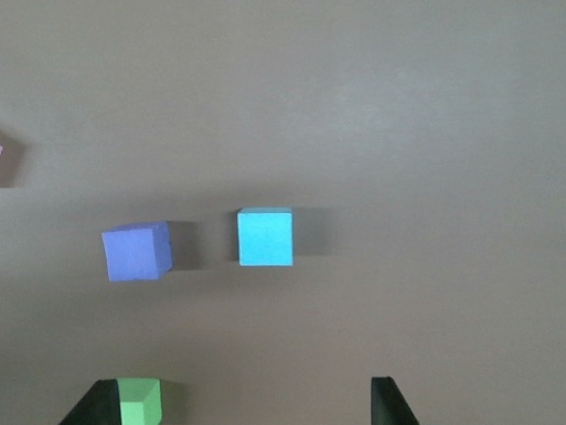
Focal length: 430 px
> Length of the straight line joining the purple block at pixel (137, 251) and the spot at (96, 21) (millimetres)?
278
> Is the purple block at pixel (137, 251) more than 1100mm from where the picture was taken? Write 1 for yes and 0 for no.
0
> Is the spot at (462, 3) more than 1000mm from where the picture was taken? Write 1 for yes and 0 for no.
0
> Judging from the image, how far is the cyan block at pixel (265, 236) from the green block at pixel (139, 410) (millimetres)?
263
